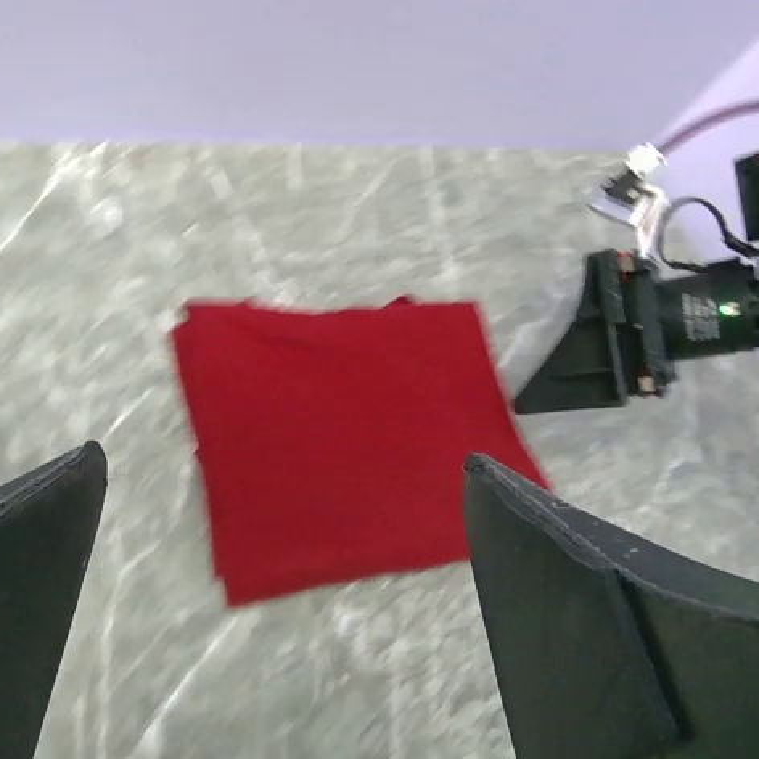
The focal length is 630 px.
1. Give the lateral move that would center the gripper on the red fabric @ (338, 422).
Right by 0.027m
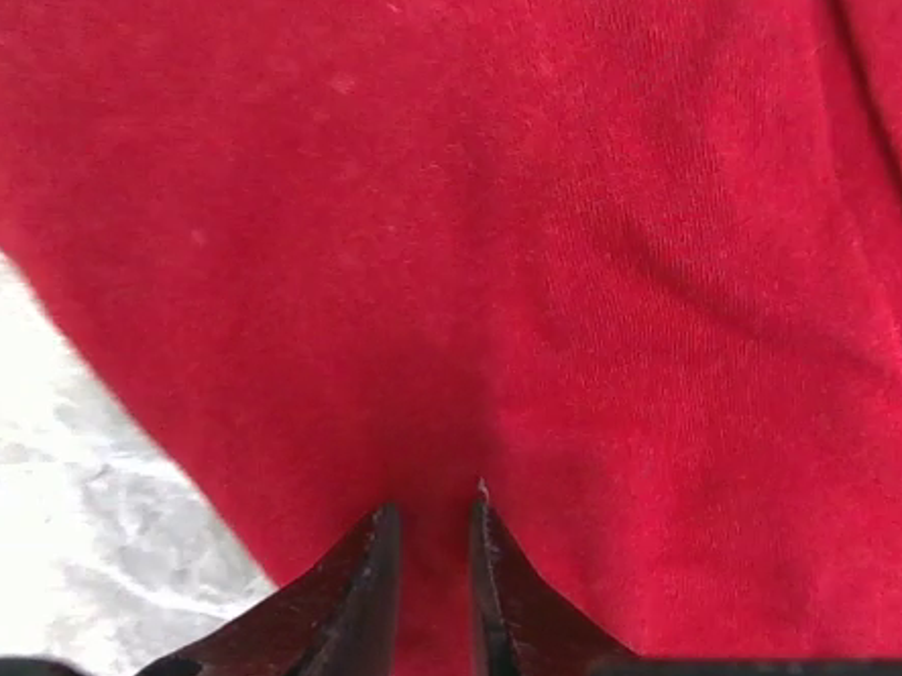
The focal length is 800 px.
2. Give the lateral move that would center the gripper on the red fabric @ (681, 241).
Right by 0.042m
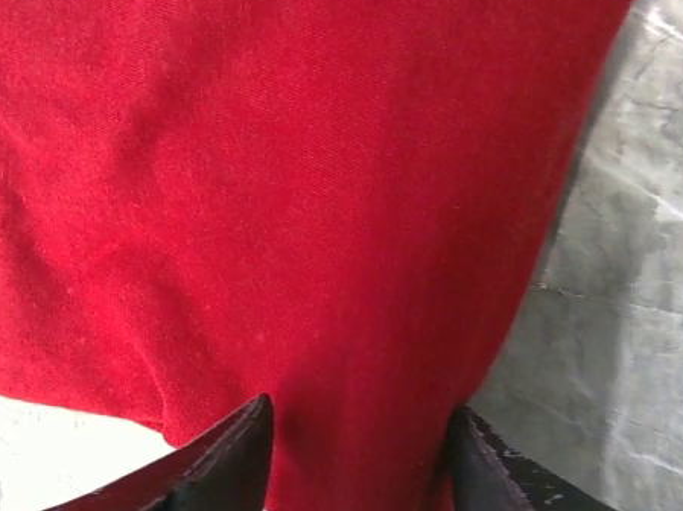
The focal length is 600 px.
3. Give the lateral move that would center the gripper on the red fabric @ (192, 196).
Left by 0.045m
